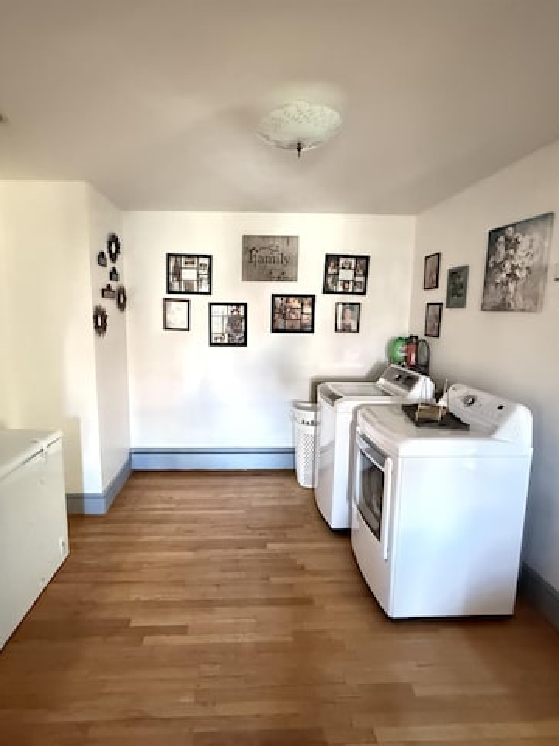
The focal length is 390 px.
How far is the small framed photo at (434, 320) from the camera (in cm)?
291.8
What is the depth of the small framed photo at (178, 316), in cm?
326.8
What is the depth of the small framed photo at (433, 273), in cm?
293.2
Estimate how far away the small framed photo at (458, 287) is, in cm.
258.0
